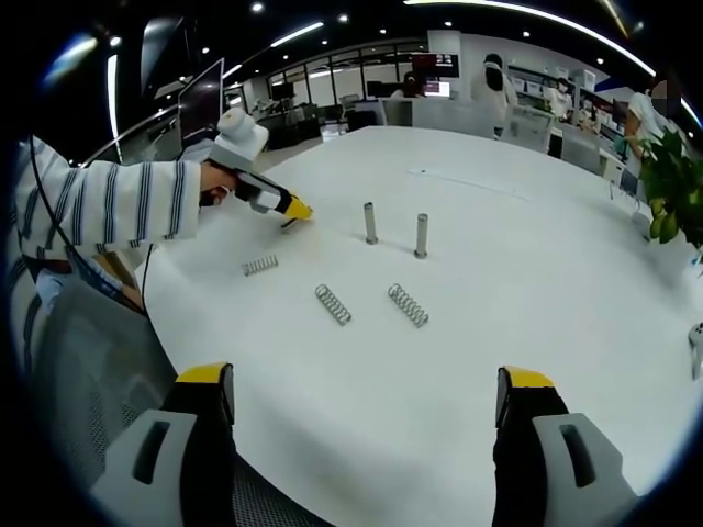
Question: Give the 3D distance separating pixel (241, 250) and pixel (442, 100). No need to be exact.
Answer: about 51 inches

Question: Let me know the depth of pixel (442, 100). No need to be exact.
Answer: about 39 inches

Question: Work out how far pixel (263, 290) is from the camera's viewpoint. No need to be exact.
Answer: about 11 inches

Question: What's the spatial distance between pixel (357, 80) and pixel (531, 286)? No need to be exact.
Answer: about 242 inches

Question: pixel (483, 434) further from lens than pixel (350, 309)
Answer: no

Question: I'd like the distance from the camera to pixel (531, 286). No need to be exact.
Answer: about 9 inches

